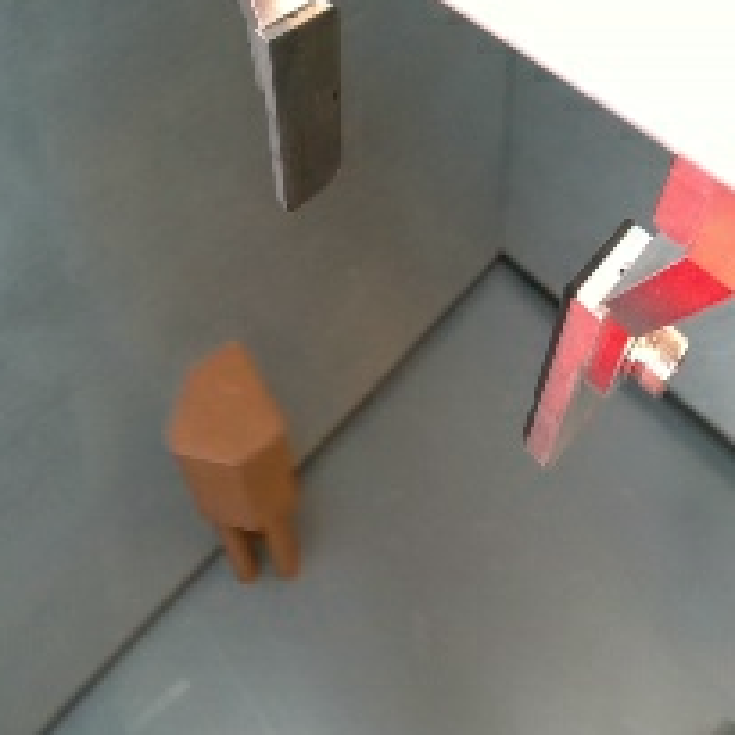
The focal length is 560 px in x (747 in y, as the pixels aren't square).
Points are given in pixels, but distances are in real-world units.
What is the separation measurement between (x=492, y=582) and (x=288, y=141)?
198 millimetres

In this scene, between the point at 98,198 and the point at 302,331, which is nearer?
the point at 98,198

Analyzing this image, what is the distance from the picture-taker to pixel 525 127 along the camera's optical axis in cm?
36.8

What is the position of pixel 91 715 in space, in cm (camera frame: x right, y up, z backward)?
(-12.6, -12.0, -25.2)

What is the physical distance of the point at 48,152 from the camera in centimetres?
24.2

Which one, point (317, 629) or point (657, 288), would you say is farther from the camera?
point (317, 629)

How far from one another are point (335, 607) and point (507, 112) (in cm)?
26.0

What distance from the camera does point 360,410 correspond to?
32.8 cm

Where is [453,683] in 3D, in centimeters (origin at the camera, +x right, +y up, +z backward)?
(4.0, -11.0, -25.6)

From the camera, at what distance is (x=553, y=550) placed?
0.285m

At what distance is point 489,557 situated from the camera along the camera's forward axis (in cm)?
28.4

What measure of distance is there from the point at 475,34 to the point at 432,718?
299mm

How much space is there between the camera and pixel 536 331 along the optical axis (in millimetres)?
354

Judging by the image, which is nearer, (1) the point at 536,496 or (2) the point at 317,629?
(2) the point at 317,629

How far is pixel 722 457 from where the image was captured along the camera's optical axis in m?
0.309

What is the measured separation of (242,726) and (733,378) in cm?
28.7

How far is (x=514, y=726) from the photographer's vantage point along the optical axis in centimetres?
24.6

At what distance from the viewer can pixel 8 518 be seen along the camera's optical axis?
0.236 m

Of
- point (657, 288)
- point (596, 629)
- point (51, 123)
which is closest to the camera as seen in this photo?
point (657, 288)

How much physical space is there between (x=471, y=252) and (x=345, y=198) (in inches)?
3.62

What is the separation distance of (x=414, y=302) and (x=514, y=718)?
0.178 meters

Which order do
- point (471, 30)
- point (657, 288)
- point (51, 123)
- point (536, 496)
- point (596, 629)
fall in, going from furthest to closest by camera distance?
point (471, 30), point (536, 496), point (596, 629), point (51, 123), point (657, 288)

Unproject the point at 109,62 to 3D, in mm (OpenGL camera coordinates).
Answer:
(-114, 101, -254)
